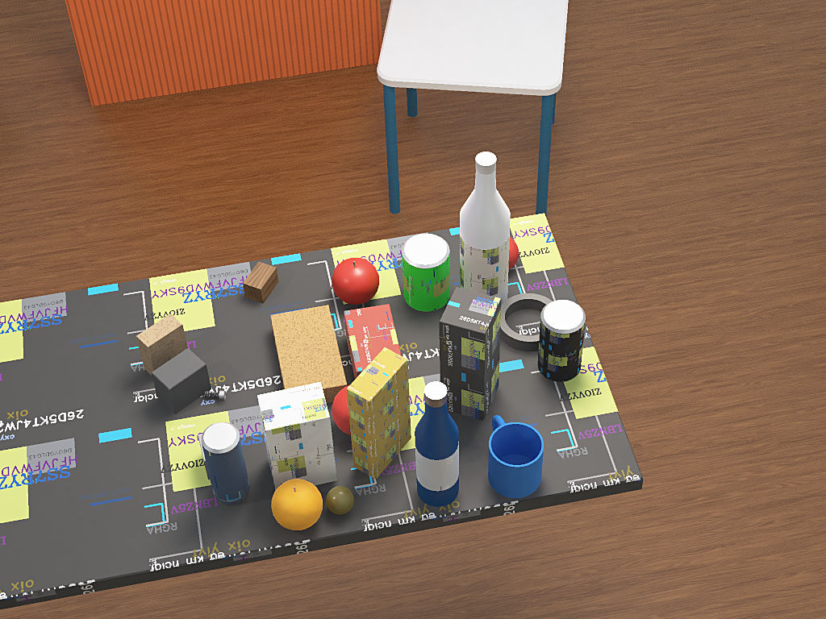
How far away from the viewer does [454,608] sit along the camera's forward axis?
301.4cm

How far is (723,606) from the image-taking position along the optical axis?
300.1 cm

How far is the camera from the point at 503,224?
215.9cm

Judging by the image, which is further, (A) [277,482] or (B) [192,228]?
(B) [192,228]

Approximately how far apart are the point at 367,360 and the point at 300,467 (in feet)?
0.674

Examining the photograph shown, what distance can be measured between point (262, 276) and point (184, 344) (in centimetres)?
17.9

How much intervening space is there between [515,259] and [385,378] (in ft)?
1.435

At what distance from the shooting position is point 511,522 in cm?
314.7

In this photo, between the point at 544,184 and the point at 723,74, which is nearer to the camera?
the point at 544,184

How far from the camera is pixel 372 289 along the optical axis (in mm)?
2278

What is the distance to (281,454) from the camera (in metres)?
2.012

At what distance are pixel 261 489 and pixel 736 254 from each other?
1916 mm

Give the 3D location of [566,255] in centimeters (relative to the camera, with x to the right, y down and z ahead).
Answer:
(38.8, -13.6, 366.2)

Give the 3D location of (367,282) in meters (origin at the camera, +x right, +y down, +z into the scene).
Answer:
(-0.071, -0.042, 2.268)

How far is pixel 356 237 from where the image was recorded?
3.723 metres

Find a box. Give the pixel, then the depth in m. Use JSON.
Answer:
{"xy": [298, 434], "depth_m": 1.989}

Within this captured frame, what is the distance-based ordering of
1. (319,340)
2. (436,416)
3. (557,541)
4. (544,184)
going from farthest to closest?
1. (544,184)
2. (557,541)
3. (319,340)
4. (436,416)

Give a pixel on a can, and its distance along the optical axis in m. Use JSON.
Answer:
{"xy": [225, 463], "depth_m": 1.989}

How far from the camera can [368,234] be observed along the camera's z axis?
373.0cm
